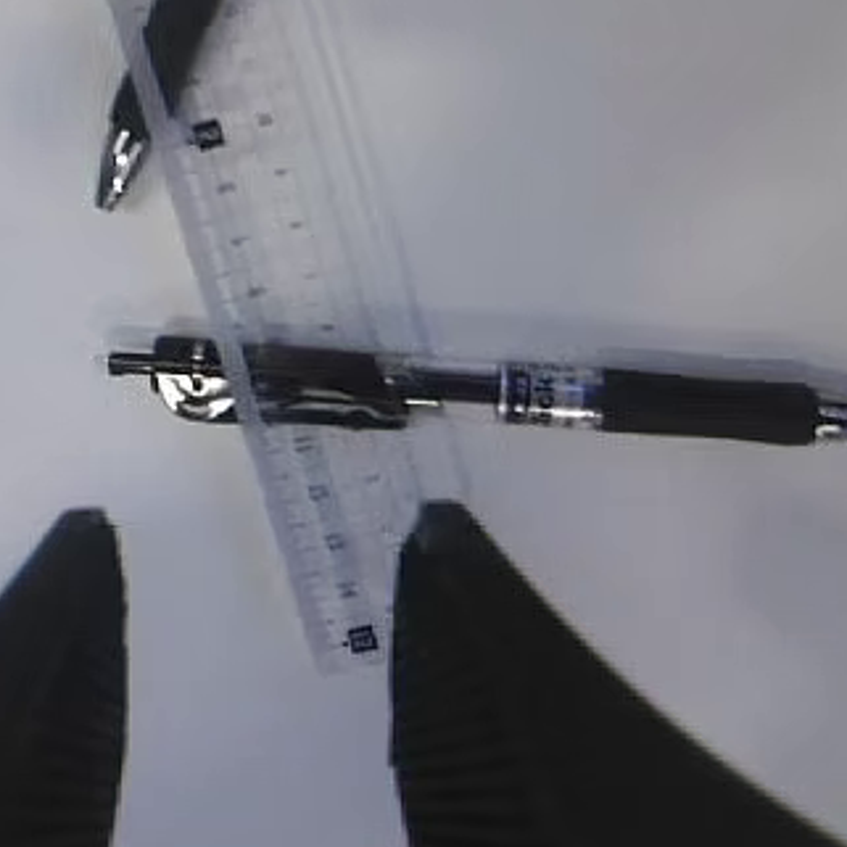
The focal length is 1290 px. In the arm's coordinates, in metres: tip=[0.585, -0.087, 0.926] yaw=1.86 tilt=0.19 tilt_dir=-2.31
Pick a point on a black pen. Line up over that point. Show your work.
Black pen: at (302, 386)
Where the gripper would land: (306, 225)
Error right in the picture ≈ 0.000 m
Error up in the picture ≈ -0.029 m
Picture right, in the arm's axes = (cos(yaw), sin(yaw)) = (cos(1.86), sin(1.86)) = (-0.285, 0.958)
Picture up, in the arm's axes = (-sin(yaw), cos(yaw)) = (-0.958, -0.285)
Move = error right × picture right + error up × picture up = 0.000 × (-0.285, 0.958) + (-0.029) × (-0.958, -0.285) = (0.028, 0.008) m
Goal = tip + move = (0.585, -0.087) + (0.028, 0.008) = (0.613, -0.079) m
Distance to move = √(0.028² + 0.008²) = 0.029 m
Lined up before moving (within 0.02 m)? 0.029 ≥ 0.02, so no
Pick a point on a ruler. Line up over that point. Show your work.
Ruler: at (267, 175)
Where the gripper would land: (306, 225)
Error right in the picture ≈ -0.008 m
Error up in the picture ≈ 0.010 m
Picture right, in the arm's axes = (cos(yaw), sin(yaw)) = (cos(1.86), sin(1.86)) = (-0.285, 0.958)
Picture up, in the arm's axes = (-sin(yaw), cos(yaw)) = (-0.958, -0.285)
Move = error right × picture right + error up × picture up = -0.008 × (-0.285, 0.958) + 0.010 × (-0.958, -0.285) = (-0.007, -0.011) m
Goal = tip + move = (0.585, -0.087) + (-0.007, -0.011) = (0.578, -0.098) m
Distance to move = √((-0.007)² + (-0.011)²) = 0.013 m
Lined up before moving (within 0.02 m)? 0.013 < 0.02, so yes
